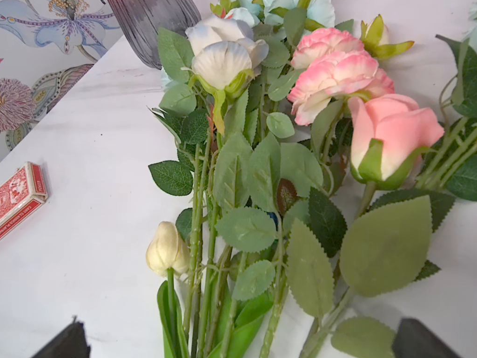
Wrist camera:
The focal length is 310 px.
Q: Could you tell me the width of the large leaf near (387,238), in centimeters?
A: I'd put it at 5.6 centimeters.
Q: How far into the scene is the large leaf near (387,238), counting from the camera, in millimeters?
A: The large leaf near (387,238) sits about 195 millimeters away.
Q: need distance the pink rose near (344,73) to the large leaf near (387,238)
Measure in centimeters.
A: About 10.8 centimeters.
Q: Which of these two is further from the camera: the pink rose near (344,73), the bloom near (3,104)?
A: Looks like the bloom.
